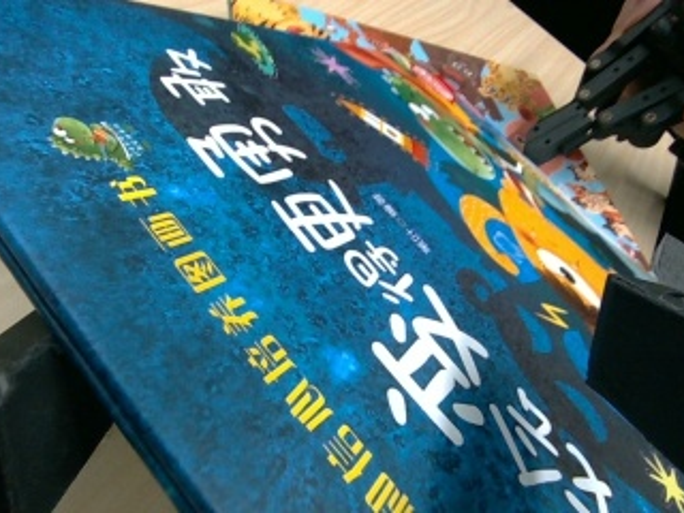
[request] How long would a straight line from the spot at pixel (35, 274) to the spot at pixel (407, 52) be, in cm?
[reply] That's roughly 31.3cm.
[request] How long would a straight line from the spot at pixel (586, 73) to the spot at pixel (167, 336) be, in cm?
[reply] That's roughly 31.8cm.
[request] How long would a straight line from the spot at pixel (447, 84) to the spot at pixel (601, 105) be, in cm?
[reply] That's roughly 10.1cm.
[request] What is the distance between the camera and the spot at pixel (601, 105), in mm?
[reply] I'd say 312mm.
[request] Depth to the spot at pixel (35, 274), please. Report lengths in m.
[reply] 0.060m, roughly.
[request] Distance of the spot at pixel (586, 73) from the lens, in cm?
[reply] Its depth is about 29.5cm.
